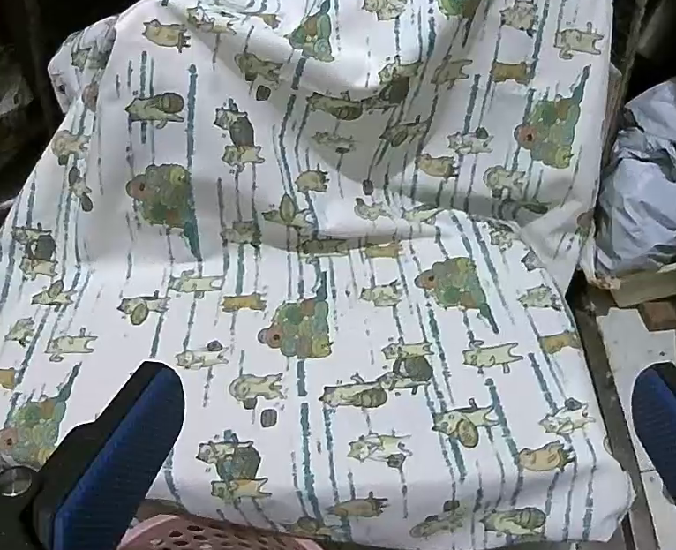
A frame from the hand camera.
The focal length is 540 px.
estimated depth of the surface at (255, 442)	398 millimetres
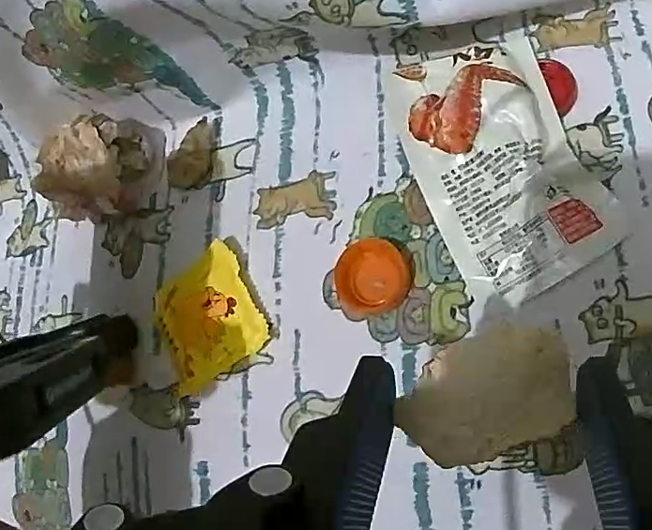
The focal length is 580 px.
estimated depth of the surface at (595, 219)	213 millimetres
